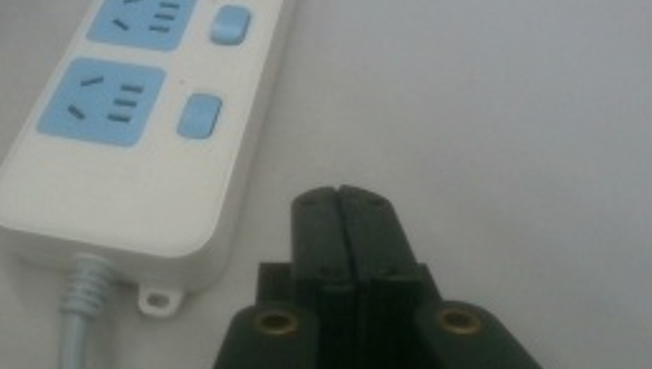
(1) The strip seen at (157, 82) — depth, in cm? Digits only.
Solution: 18.1
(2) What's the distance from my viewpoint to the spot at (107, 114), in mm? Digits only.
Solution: 173
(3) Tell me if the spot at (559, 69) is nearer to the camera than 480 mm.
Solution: Yes.
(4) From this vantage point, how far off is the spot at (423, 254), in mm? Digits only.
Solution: 186
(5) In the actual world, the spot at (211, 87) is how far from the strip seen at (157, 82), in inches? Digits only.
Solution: 0.7
